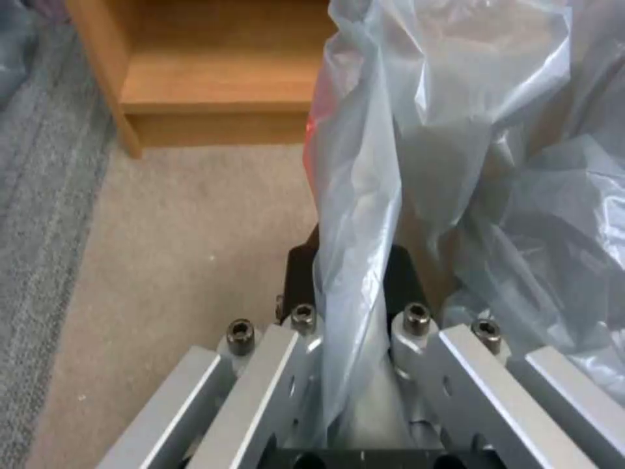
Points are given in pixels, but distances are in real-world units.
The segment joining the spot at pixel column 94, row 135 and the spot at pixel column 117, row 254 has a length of 16.3cm.
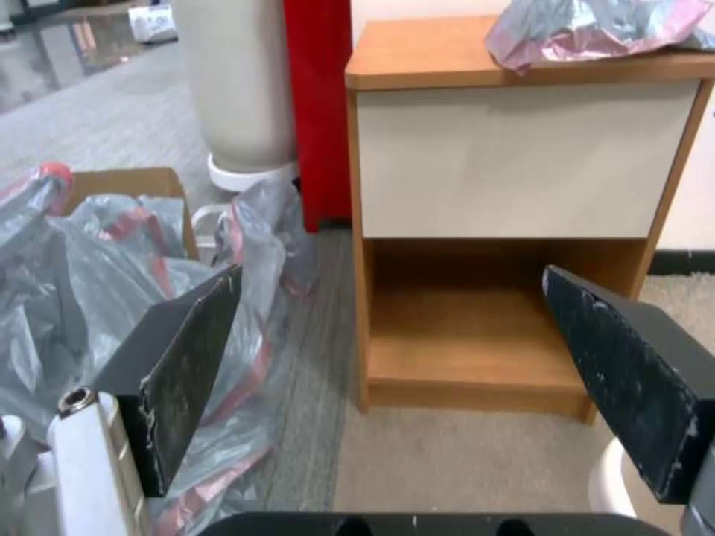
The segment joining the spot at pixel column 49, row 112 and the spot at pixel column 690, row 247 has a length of 282.1cm.
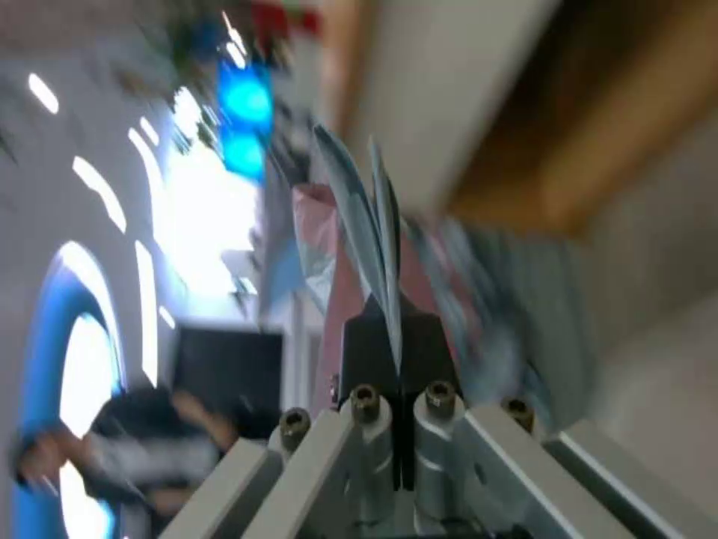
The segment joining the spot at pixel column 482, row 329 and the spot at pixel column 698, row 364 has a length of 31.0cm.
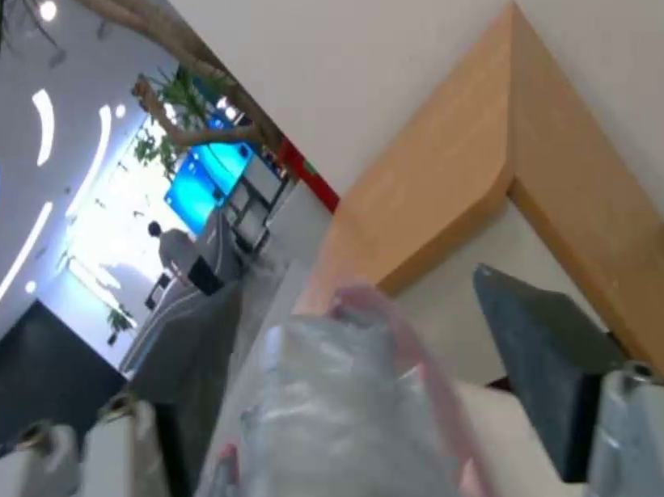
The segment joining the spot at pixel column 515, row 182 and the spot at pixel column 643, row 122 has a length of 45.3cm.
